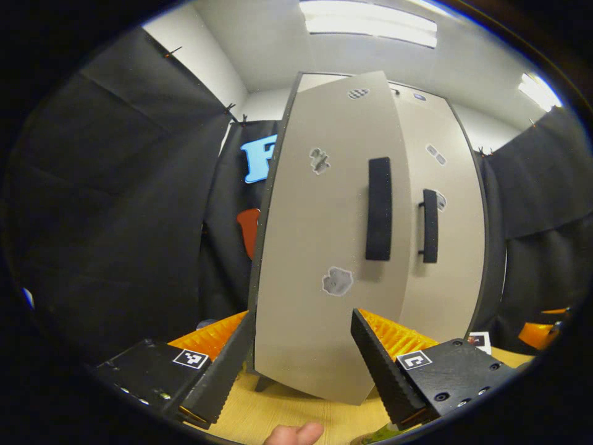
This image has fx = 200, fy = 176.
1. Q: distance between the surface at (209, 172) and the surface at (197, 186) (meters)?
0.168
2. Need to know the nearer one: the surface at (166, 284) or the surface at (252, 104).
surface at (166, 284)
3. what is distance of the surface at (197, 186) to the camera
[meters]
0.981
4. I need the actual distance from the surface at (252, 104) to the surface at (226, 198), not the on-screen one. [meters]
2.040
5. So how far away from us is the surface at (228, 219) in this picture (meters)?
1.045
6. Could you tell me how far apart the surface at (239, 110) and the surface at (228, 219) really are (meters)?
2.049
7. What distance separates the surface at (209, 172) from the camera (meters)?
1.090
